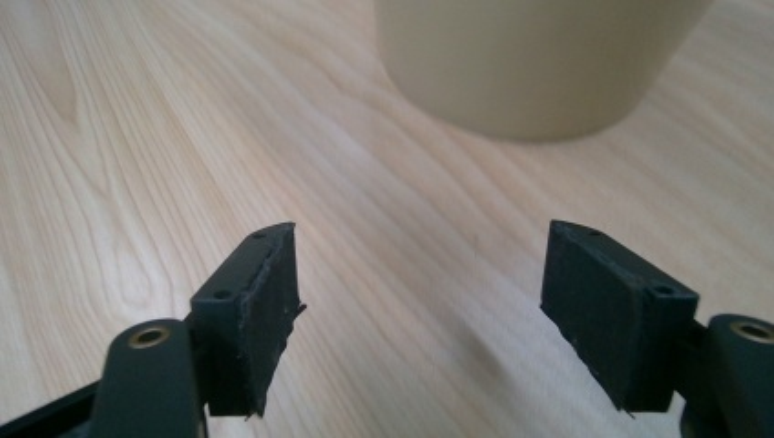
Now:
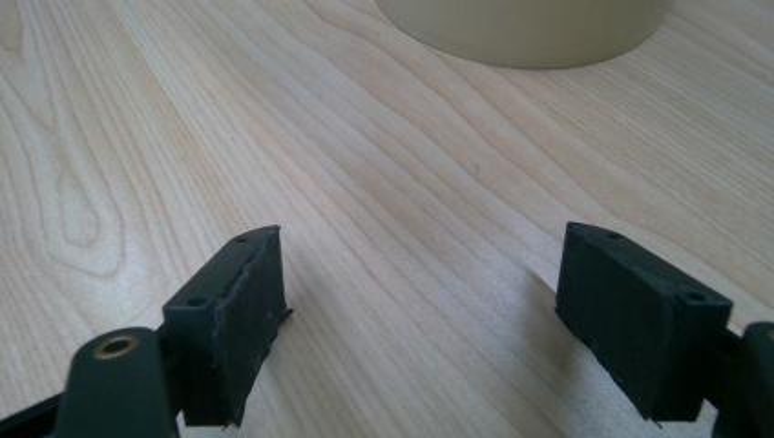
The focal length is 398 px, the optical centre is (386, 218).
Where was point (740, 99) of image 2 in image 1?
[708, 174]
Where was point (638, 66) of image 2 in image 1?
[620, 141]
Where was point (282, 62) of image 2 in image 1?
[304, 133]
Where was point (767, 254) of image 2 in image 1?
hidden
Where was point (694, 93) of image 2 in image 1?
[668, 168]
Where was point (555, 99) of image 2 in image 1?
[546, 172]
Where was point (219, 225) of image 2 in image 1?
hidden
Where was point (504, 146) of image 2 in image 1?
[500, 218]
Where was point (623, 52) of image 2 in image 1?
[607, 126]
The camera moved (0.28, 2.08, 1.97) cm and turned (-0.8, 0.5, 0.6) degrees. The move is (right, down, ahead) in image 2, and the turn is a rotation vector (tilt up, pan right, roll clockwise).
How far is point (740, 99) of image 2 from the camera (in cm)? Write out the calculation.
Match in image 1: (708, 174)
Lens distortion: small
Without the rotation = (708, 174) rotated by (0.8, -0.5, -0.6) degrees = (702, 165)
Parallax in y = 165 − 99 = 66 px
Pixels from centre = 165 − 218 = -53 px
Depth = (focal length × move down − pixels from centre × move ahead) ÷ parallax = (398 × 2.08 − (-53) × 1.97) ÷ 66 = (827.84 − (-104.41)) ÷ 66 = 932.25 ÷ 66 = 14.1 cm
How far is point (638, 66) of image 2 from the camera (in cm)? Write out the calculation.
Match in image 1: (620, 141)
Lens distortion: small
Without the rotation = (620, 141) rotated by (0.8, -0.5, -0.6) degrees = (615, 133)
Parallax in y = 133 − 66 = 67 px
Pixels from centre = 133 − 218 = -85 px
Depth = (focal length × move down − pixels from centre × move ahead) ÷ parallax = (398 × 2.08 − (-85) × 1.97) ÷ 67 = (827.84 − (-167.45)) ÷ 67 = 995.29 ÷ 67 = 14.9 cm
